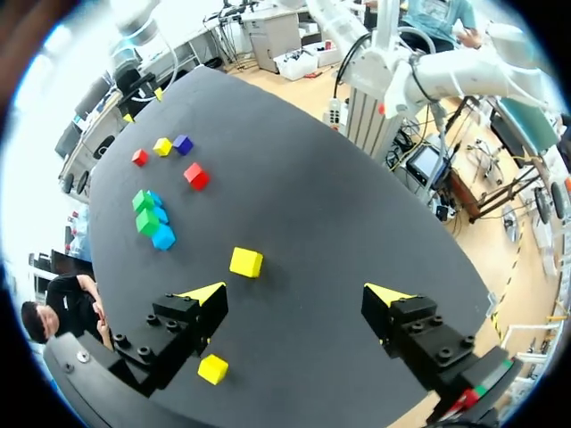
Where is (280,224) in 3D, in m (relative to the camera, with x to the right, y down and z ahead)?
(-0.019, 0.009, 0.262)

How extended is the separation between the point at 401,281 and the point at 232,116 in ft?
1.454

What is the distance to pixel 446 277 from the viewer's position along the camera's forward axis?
7.93 inches

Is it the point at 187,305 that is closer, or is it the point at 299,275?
the point at 187,305

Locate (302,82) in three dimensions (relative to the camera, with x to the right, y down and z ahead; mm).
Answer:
(89, -1371, 1539)

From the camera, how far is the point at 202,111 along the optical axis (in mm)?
386

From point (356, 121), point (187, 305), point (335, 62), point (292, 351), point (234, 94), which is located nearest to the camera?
point (187, 305)

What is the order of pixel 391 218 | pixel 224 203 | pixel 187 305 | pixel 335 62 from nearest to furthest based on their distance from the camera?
pixel 187 305, pixel 391 218, pixel 224 203, pixel 335 62

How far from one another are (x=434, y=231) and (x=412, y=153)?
0.726m

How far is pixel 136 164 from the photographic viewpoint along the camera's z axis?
1.144 ft

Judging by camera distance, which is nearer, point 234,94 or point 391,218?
point 391,218

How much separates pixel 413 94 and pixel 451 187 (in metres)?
0.956

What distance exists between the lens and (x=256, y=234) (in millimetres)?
261

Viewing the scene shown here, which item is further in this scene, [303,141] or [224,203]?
[303,141]

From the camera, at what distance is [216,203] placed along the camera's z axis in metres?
0.286

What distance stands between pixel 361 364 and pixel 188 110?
0.670 meters

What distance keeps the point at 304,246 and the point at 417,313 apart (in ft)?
0.624

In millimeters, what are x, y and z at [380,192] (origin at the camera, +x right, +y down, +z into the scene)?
(129, -39, 258)

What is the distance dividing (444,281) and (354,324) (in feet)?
0.499

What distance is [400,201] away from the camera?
25.0 centimetres

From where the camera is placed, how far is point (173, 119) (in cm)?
40.3

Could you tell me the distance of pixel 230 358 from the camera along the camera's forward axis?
8.04 inches

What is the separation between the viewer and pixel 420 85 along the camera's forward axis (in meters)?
0.293
